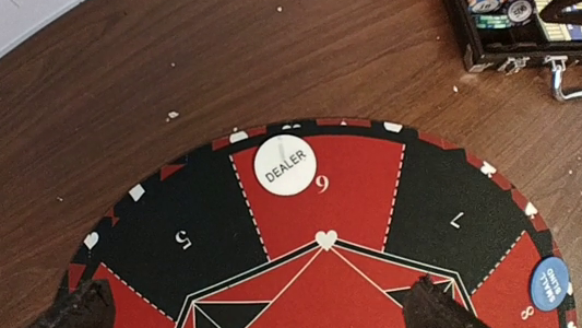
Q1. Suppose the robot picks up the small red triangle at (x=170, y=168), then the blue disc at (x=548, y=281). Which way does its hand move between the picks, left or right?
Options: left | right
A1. right

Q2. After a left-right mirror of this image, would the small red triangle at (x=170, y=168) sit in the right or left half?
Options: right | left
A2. right

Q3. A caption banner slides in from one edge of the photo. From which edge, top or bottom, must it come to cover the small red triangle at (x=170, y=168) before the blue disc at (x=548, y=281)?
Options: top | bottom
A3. top

